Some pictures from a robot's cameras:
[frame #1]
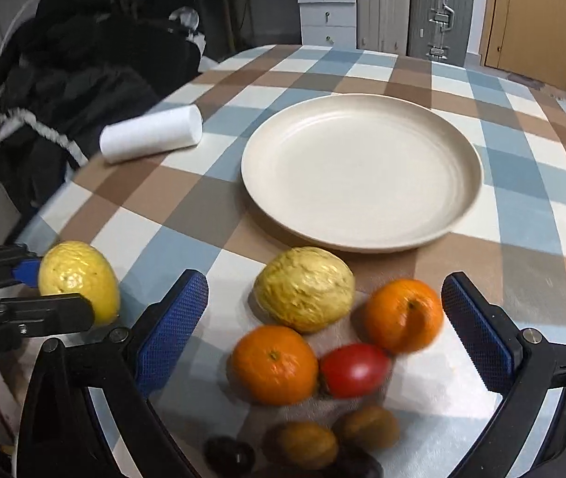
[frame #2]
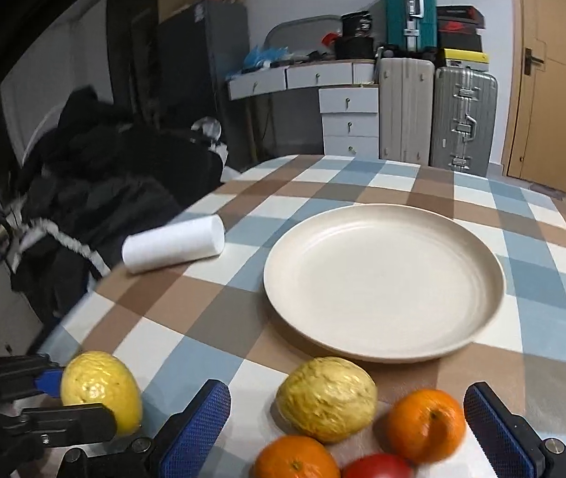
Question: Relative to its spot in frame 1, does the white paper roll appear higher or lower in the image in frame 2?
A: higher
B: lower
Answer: B

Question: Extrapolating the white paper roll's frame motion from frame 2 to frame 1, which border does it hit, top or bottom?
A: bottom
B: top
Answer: B

